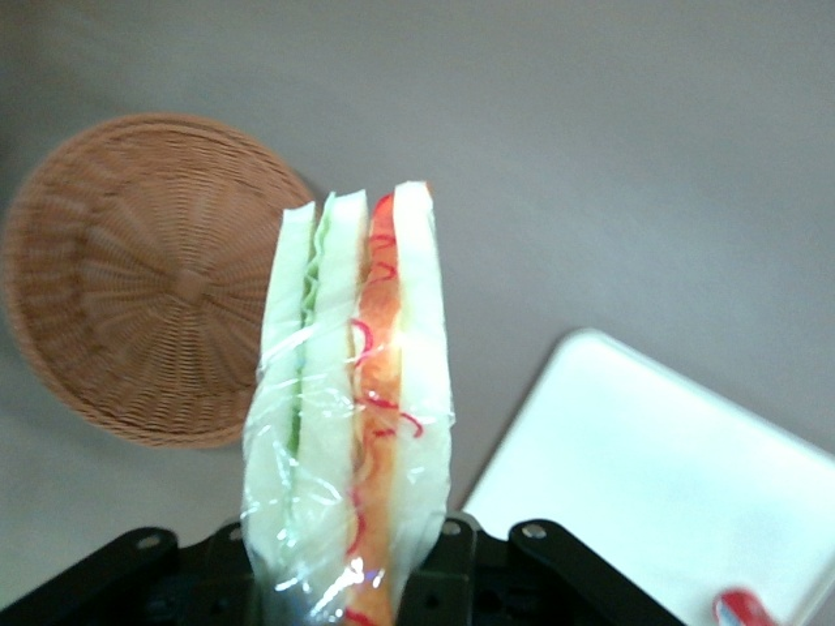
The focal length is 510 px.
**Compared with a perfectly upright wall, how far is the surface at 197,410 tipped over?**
34 deg

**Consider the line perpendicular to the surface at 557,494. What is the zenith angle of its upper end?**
0 deg

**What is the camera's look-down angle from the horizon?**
82 deg

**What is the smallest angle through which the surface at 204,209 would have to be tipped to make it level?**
2 deg

